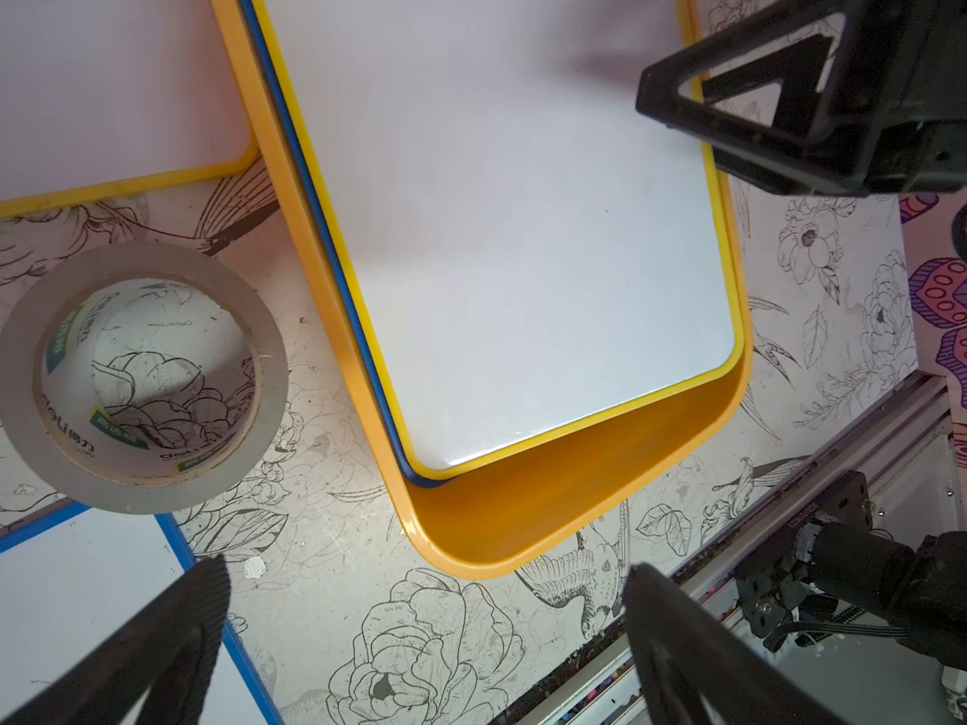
**Question:** How far must the end effector travel sideways and vertically to aim directly at the tape roll at (x=22, y=382)?
**Answer:** 151 mm left, 11 mm up

**Question:** How far ahead of the fingertips, along the gripper's axis, is the tape roll at (x=22, y=382)?
**Answer:** 68 mm

